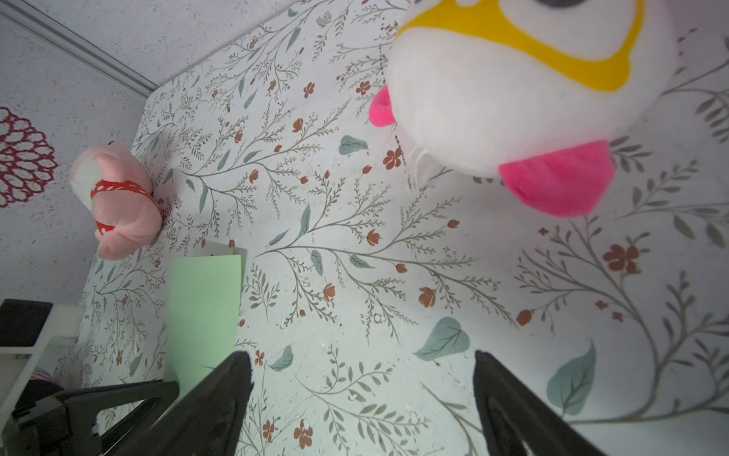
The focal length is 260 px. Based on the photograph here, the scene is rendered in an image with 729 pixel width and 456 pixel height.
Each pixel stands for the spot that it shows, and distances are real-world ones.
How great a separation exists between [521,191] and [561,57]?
0.149ft

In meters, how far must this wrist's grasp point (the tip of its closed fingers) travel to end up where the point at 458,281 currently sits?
0.087

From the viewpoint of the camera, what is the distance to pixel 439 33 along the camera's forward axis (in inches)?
4.20

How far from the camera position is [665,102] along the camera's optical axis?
12.8 centimetres

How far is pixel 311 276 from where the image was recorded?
213 millimetres

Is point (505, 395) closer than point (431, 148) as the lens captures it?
Yes

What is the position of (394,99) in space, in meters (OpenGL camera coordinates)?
(0.017, 0.062, -0.139)

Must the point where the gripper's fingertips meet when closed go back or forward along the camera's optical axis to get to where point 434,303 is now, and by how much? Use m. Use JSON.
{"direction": "forward", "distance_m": 0.065}

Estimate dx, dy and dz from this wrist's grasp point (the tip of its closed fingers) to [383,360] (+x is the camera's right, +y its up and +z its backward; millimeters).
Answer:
(15, -35, -72)

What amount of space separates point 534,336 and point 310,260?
16.0cm

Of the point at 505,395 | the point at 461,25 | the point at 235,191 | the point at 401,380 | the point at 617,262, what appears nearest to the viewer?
the point at 505,395

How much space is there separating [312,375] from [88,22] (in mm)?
703

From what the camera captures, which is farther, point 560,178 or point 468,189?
point 468,189

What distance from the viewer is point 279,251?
239mm

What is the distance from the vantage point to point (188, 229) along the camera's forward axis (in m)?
0.334

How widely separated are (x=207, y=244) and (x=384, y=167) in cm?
23.4

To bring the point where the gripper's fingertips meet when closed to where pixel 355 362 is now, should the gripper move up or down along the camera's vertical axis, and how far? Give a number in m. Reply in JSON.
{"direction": "down", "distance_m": 0.040}

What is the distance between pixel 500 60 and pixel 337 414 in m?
0.207

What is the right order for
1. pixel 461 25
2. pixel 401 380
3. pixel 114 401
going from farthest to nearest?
pixel 114 401 > pixel 401 380 > pixel 461 25

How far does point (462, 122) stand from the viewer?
0.108m

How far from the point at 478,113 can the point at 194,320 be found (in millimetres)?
324

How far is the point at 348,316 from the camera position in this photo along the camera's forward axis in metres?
0.187

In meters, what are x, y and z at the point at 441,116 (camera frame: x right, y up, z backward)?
(0.034, 0.043, -0.112)

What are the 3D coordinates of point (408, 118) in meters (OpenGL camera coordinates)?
(0.023, 0.049, -0.130)

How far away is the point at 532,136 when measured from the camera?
101 millimetres

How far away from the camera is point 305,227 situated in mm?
229

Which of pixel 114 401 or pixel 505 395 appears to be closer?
pixel 505 395
